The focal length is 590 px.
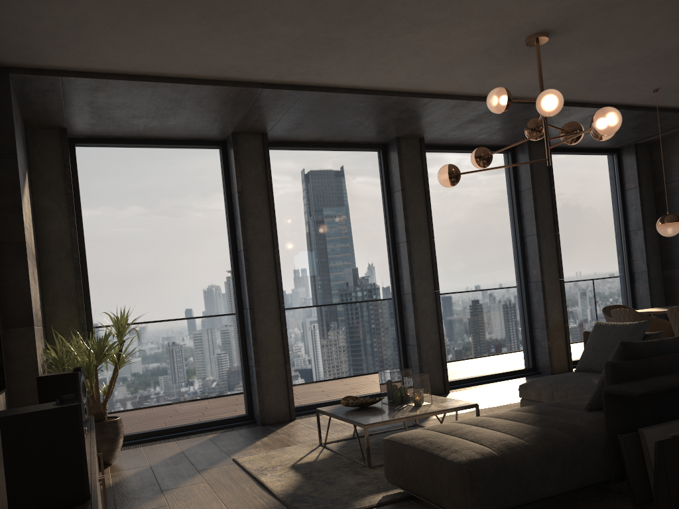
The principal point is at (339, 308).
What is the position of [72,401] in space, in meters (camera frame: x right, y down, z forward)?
(-0.91, 0.32, 2.01)

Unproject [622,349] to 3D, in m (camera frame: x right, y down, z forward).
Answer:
(1.52, 0.22, 3.15)

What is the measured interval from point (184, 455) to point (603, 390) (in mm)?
3417

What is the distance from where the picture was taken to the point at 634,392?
2.83 meters

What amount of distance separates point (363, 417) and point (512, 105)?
12.4 feet

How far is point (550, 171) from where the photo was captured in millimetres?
7608

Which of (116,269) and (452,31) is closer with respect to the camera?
(452,31)

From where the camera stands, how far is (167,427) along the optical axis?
5.88 m

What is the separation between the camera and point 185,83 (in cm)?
465

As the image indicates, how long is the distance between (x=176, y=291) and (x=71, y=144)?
1.71 metres

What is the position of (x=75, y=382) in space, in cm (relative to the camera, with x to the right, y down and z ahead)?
(-164, 46, 363)

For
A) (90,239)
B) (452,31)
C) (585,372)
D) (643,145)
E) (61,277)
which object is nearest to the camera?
(452,31)

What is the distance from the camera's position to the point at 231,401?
20.2ft

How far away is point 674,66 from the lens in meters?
5.49

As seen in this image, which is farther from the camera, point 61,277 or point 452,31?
point 61,277

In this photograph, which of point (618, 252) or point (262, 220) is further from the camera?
point (618, 252)

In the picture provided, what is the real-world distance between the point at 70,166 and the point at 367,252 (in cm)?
323

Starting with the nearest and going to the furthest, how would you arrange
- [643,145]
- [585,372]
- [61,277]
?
[585,372]
[61,277]
[643,145]

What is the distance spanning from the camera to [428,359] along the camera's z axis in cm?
680

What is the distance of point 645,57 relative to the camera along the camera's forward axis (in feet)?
17.0

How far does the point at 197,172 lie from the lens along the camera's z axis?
20.0 feet

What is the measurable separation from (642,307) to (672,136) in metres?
2.38

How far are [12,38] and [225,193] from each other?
2.64m
